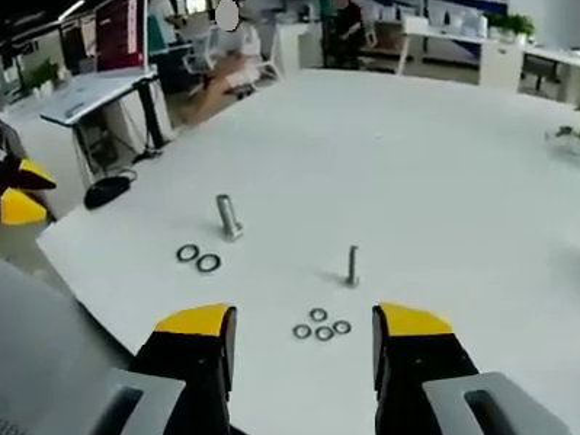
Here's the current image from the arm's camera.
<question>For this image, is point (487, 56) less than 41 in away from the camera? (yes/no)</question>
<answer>No</answer>
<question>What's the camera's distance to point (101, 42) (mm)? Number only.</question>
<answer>713</answer>
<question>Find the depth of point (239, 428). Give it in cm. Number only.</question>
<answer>23.0</answer>
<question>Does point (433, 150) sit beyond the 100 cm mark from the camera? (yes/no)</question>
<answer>No</answer>
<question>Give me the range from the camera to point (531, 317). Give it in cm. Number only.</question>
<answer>26.1</answer>
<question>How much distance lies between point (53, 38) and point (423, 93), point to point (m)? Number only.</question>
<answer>5.917</answer>
